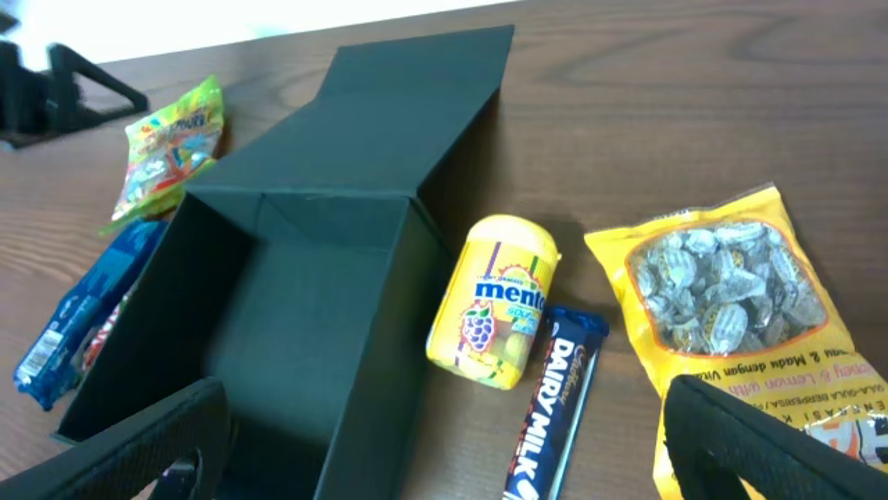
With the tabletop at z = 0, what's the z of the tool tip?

Roughly 0.184 metres.

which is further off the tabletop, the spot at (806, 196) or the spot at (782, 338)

The spot at (782, 338).

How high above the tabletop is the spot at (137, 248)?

Roughly 0.031 metres.

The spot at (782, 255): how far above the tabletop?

Roughly 0.030 metres.

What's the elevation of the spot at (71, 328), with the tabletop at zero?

Roughly 0.040 metres.

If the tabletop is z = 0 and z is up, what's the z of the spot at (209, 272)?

Roughly 0.032 metres.

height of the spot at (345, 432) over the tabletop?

Roughly 0.077 metres.

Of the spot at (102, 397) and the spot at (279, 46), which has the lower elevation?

The spot at (279, 46).

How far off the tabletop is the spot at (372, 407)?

Roughly 0.058 metres.

